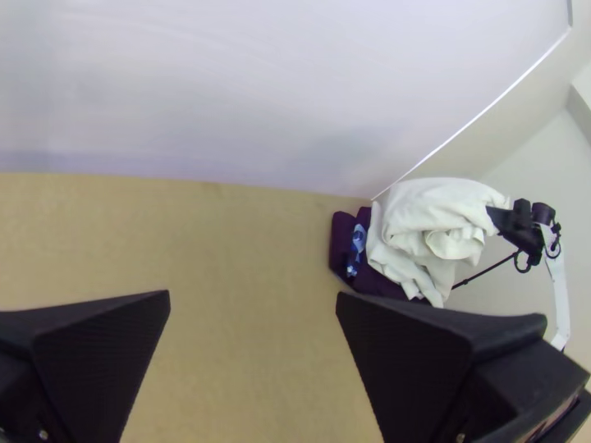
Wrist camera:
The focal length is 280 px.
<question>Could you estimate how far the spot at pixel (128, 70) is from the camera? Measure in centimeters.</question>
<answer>approx. 36.0 cm</answer>
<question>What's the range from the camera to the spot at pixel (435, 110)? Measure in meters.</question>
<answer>approx. 0.816 m</answer>
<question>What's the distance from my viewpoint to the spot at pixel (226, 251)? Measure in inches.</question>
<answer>approx. 19.3 in</answer>
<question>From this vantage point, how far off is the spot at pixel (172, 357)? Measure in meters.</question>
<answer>approx. 0.336 m</answer>
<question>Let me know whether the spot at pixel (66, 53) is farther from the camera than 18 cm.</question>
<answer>yes</answer>
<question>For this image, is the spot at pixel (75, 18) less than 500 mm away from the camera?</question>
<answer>yes</answer>
